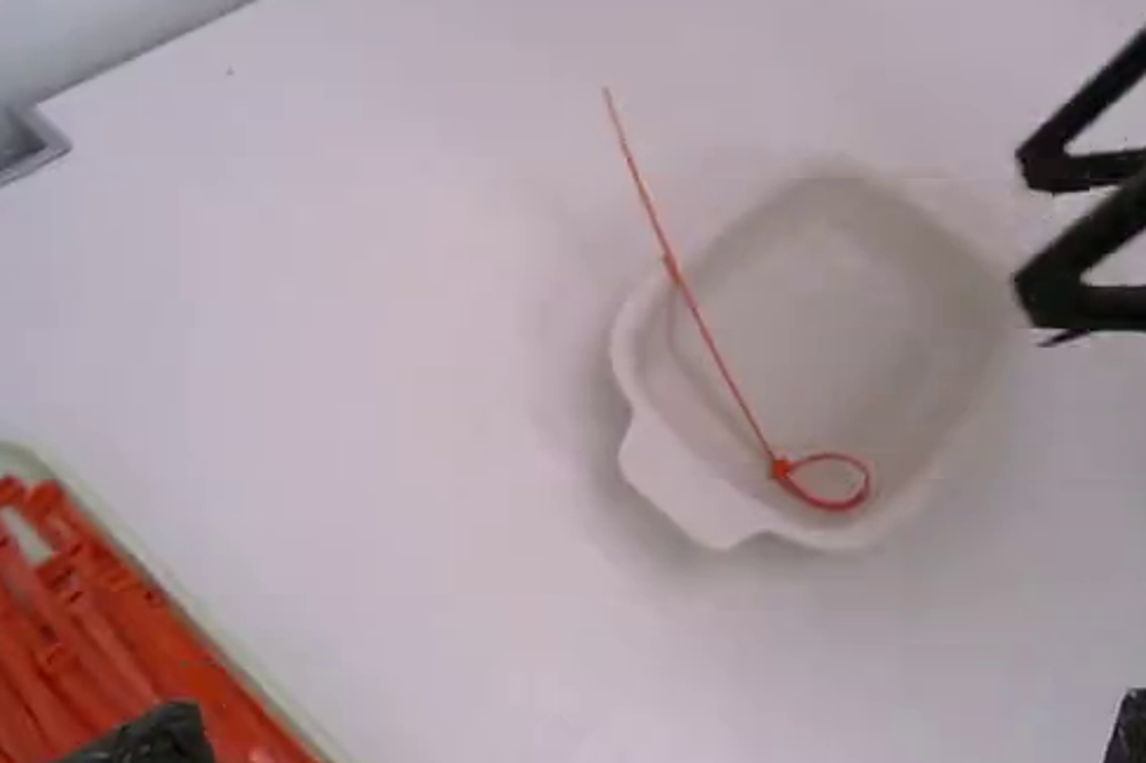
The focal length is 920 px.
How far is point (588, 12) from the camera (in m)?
0.510
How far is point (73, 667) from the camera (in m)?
0.293
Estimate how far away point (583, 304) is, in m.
0.416
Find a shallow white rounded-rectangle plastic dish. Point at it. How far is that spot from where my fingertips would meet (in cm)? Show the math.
Where the fingertips would meet: pixel (663, 745), depth ≈ 9.5 cm
Shallow white rounded-rectangle plastic dish: pixel (860, 322), depth ≈ 44.4 cm
Ahead = object depth − fingertip depth = 44.4 − 9.5 = 34.9 cm
Right of the fingertips ≈ 9.7 cm
Down from the fingertips ≈ -7.8 cm
Straight-line distance = √(ahead² + right² + down²) = √(34.9² + 9.7² + (-7.8)²) = 37.1 cm
